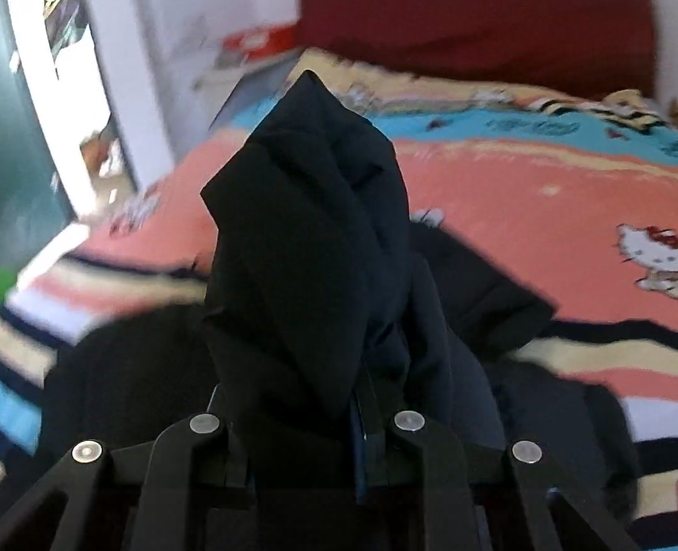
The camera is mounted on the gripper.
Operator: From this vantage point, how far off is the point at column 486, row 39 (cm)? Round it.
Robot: About 117 cm.
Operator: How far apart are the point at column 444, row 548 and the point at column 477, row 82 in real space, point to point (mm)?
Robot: About 1524 mm.
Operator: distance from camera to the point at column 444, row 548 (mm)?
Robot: About 47 mm.
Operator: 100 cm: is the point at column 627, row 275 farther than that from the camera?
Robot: No.
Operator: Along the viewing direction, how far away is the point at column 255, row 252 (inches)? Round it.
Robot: About 3 in.
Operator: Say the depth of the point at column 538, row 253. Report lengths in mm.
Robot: About 544 mm.
